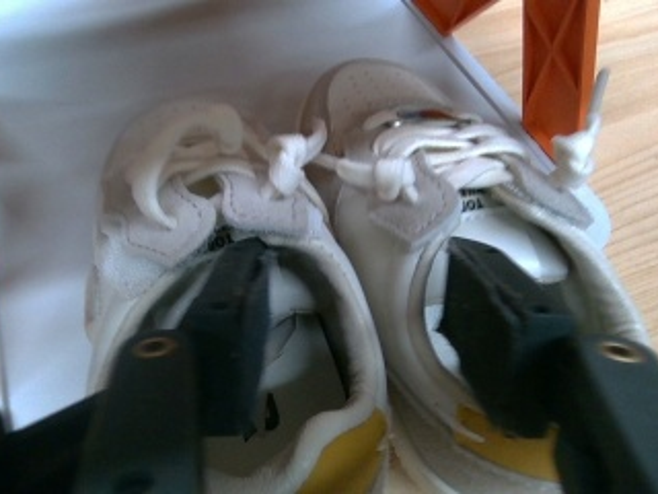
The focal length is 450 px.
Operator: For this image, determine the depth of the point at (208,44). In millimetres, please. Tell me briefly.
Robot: The distance from the camera to the point at (208,44) is 229 millimetres.
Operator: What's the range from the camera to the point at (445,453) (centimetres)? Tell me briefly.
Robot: In this image, the depth of the point at (445,453) is roughly 8.5 centimetres.
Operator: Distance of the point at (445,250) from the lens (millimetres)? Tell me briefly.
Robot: The point at (445,250) appears at a camera distance of 97 millimetres.
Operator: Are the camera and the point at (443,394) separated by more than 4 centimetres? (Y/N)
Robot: Y
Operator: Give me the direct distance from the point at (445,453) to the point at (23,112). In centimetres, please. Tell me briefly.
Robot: The 3D distance between the point at (445,453) and the point at (23,112) comes to 21.9 centimetres.
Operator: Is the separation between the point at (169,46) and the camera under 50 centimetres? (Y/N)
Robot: Y
